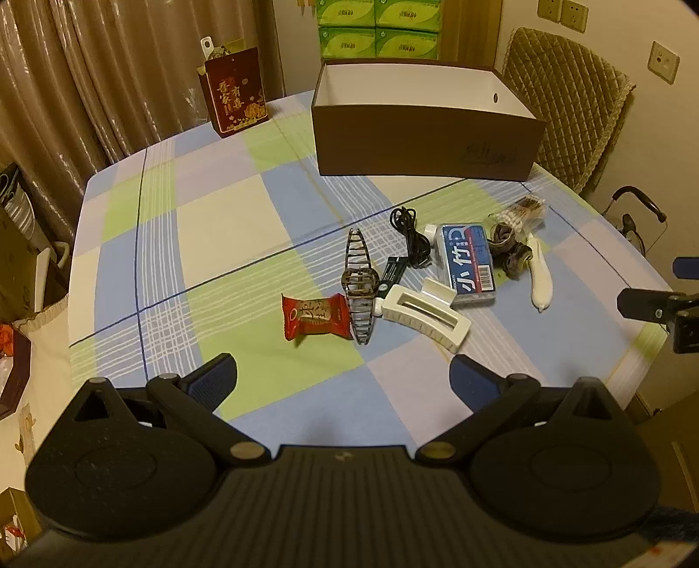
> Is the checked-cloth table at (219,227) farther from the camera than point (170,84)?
No
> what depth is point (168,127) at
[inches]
The camera is 48.9 inches from point (168,127).
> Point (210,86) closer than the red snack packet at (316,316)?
No
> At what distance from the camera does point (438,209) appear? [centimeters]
Depth: 43.0 centimeters.
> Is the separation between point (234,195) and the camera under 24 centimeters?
No
